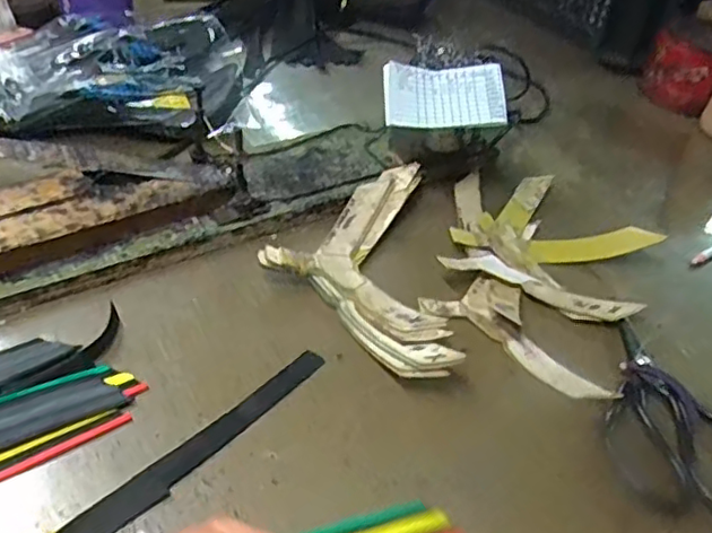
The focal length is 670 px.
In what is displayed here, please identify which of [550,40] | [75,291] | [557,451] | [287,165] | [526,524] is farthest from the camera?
[550,40]

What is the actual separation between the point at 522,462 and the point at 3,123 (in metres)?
0.559

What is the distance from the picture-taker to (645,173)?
2.390 ft

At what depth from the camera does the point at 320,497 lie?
0.418 m

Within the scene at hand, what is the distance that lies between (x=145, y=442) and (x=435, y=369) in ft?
0.649

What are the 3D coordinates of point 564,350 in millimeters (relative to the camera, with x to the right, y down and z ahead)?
(163, 66, 528)

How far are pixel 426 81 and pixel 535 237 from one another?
17.7 centimetres

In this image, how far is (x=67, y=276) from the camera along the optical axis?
508mm

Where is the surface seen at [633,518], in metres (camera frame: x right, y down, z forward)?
(0.173, 0.157, 0.419)

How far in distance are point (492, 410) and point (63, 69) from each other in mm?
534

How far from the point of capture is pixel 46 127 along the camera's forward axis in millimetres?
644

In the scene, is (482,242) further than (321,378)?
Yes

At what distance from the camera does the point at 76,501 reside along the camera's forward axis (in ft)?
1.293

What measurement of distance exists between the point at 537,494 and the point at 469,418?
0.068 meters

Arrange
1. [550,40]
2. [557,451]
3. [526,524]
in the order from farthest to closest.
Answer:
[550,40]
[557,451]
[526,524]

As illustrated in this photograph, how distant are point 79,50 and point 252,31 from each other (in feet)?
0.830

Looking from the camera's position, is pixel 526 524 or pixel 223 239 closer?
pixel 526 524

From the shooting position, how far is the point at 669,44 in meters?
0.859

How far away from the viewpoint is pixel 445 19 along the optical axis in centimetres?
114.8

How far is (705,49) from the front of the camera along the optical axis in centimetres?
82.4

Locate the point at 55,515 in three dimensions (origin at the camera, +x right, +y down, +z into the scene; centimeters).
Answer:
(-17.2, 14.3, 38.7)

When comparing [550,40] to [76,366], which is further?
[550,40]

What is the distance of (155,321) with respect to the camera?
50.2 centimetres
